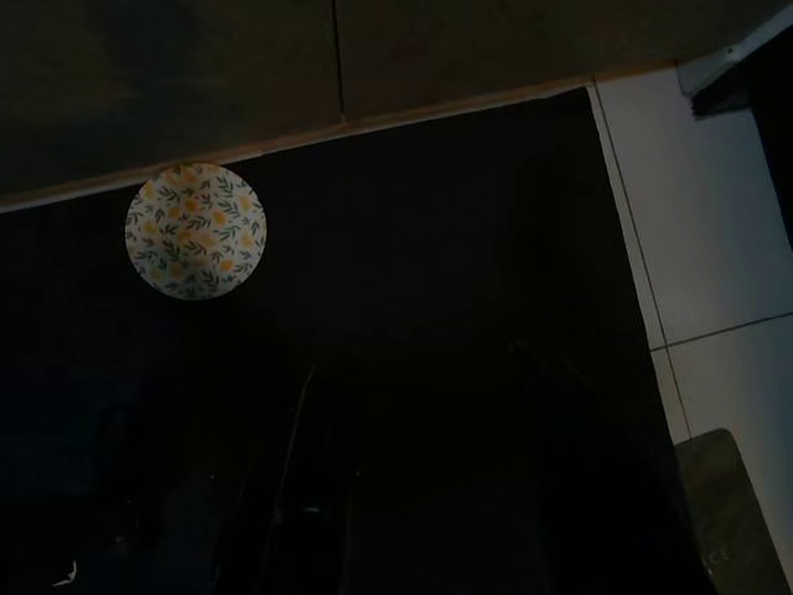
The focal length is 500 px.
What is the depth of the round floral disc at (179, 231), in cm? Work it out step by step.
True span ≈ 19.2 cm
Opposite edges: (125, 231), (267, 231)
Span in pixels = 267 - 125 = 142 px
Depth = focal length * true span / span in pixels = 500 * 19.2 / 142 = 67.6 cm
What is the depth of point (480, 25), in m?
0.496
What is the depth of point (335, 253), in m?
0.700
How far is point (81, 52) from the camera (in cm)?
39.5
